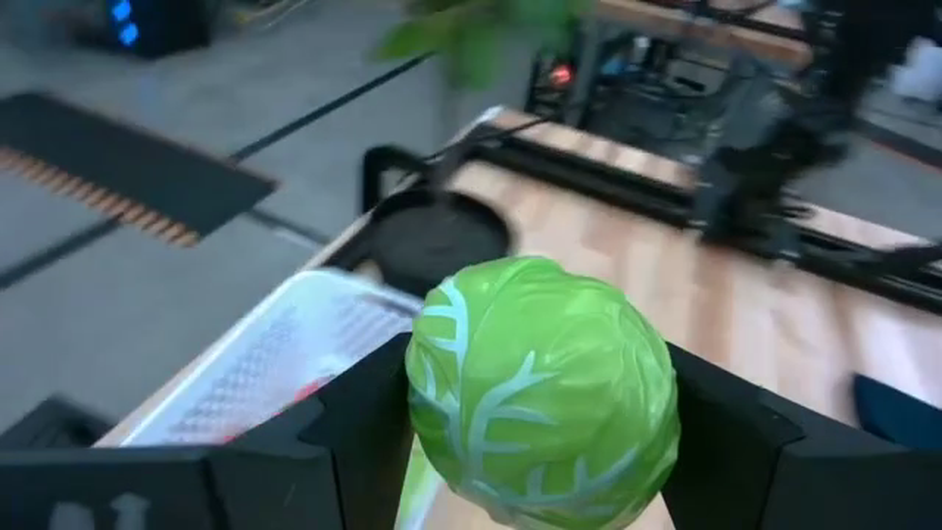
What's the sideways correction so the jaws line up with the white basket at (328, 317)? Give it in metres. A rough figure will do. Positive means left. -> 0.12
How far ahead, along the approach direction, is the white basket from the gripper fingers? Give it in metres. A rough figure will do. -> 0.23
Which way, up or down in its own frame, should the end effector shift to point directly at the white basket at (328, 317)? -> down
